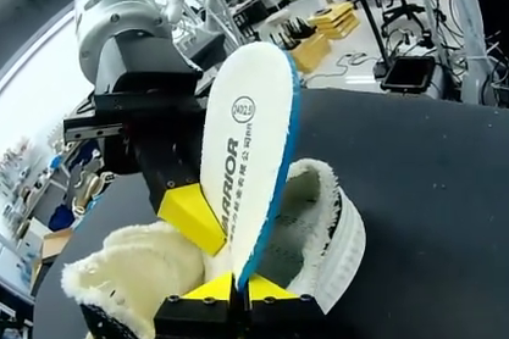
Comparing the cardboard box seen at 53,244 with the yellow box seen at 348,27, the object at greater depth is the yellow box.
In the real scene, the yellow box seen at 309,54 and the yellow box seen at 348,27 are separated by 73.4 centimeters, point to point.
